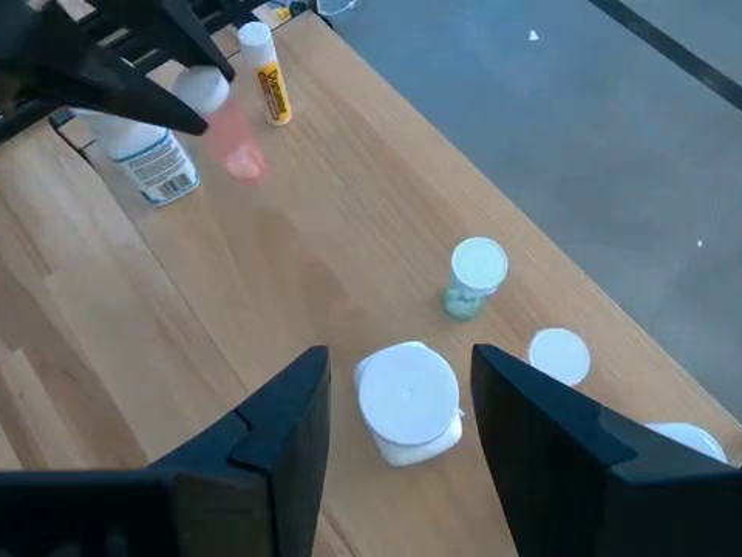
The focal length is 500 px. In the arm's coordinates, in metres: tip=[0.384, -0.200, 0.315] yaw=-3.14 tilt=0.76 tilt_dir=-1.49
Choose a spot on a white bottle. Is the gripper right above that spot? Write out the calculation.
White bottle: pixel (408, 403)
Spot straight below the gripper: (406, 419)
Offset right in the image ≈ 0.001 m
Offset up in the image ≈ 0.006 m
Image right, in the arm's axes = (cos(yaw), sin(yaw)) = (cos(-3.14), sin(-3.14)) = (-1.000, -0.002)
Image up, in the arm's axes = (-sin(yaw), cos(yaw)) = (0.002, -1.000)
Move = offset right × image right + offset up × image up = 0.001 × (-1.000, -0.002) + 0.006 × (0.002, -1.000) = (-0.001, -0.006) m
Goal = tip + move = (0.384, -0.200) + (-0.001, -0.006) = (0.383, -0.206) m
Distance to move = √((-0.001)² + (-0.006)²) = 0.006 m
Lined up (within 0.02 m)? 0.006 < 0.02, so yes
